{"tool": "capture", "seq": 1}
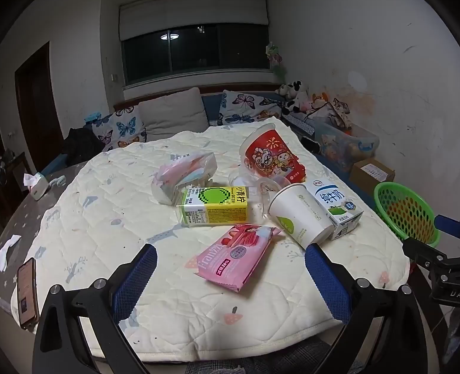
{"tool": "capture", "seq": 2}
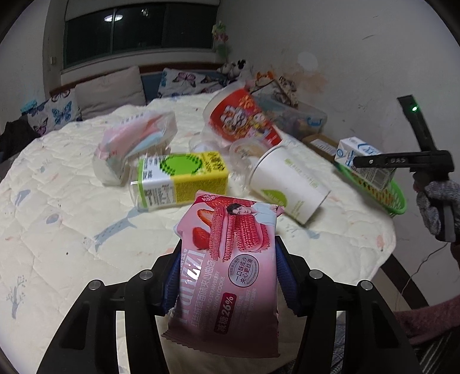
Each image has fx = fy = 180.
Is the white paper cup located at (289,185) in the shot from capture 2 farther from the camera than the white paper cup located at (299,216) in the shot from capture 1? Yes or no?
no
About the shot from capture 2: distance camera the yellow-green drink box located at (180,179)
7.5 inches
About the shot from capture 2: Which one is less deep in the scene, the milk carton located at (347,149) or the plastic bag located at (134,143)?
the plastic bag
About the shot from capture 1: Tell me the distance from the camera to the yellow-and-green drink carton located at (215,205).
10.6 inches
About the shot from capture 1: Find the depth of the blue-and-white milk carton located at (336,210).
9.6 inches
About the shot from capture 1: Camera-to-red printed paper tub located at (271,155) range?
12.3 inches
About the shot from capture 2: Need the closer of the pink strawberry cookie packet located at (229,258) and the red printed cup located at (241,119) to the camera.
the pink strawberry cookie packet
